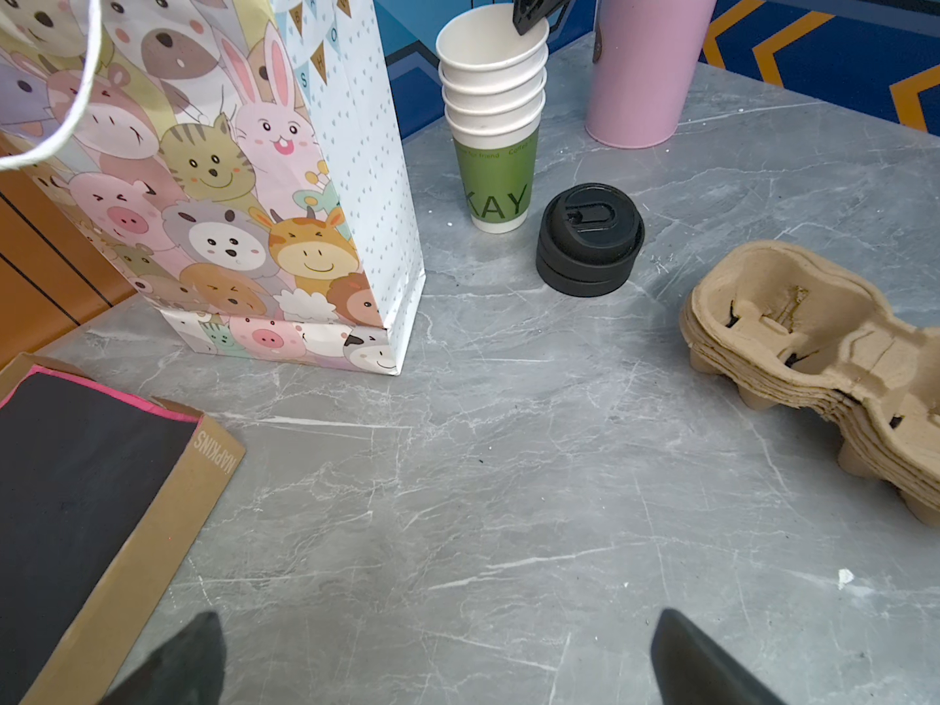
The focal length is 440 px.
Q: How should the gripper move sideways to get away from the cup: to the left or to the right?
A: Left
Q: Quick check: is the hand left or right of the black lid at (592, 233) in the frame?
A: Left
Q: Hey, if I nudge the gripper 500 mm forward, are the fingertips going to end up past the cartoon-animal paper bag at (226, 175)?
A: Yes
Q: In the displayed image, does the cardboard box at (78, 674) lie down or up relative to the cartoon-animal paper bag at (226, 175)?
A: Down
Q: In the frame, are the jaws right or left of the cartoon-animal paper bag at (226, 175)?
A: Right
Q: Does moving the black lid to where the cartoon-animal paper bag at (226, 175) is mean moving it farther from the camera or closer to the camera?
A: Closer
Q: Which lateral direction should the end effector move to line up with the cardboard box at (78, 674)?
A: Left
